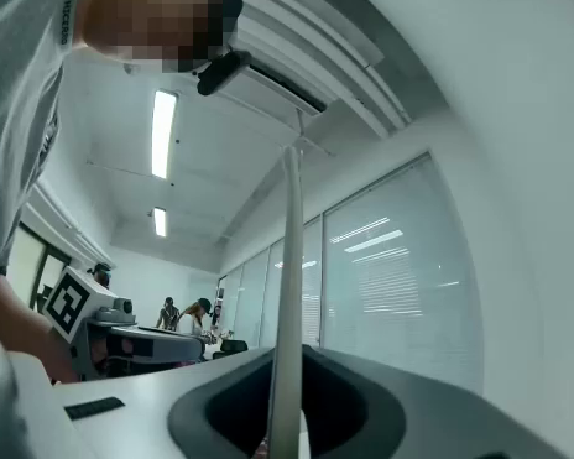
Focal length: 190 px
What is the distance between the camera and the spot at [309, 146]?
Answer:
95.3 in
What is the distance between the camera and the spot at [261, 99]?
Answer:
71.5 in
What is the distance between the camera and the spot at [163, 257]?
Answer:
163.7 in
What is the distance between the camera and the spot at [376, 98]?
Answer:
46.6 in
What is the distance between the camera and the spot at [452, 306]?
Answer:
26.2 in
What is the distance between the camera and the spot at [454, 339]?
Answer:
23.2 in
